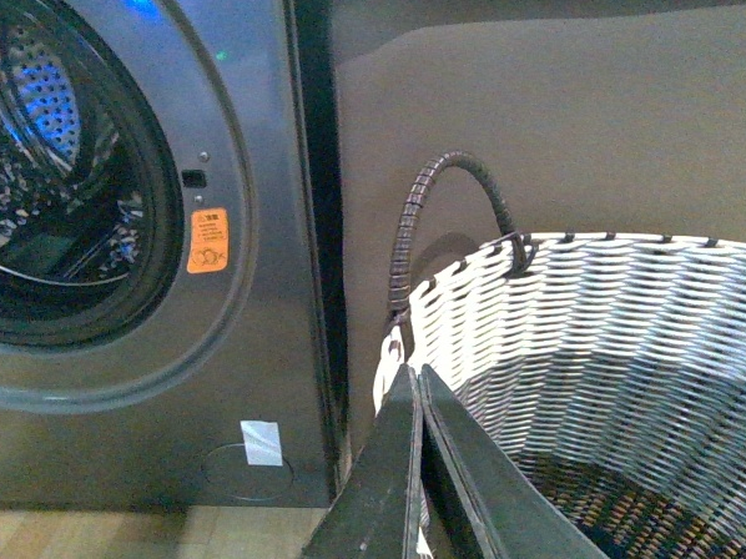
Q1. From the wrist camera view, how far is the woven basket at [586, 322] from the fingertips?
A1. Around 36.9 centimeters, I'd say.

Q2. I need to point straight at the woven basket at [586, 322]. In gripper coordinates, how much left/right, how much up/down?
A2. Move 18.2 centimeters to the right and 18.2 centimeters down.

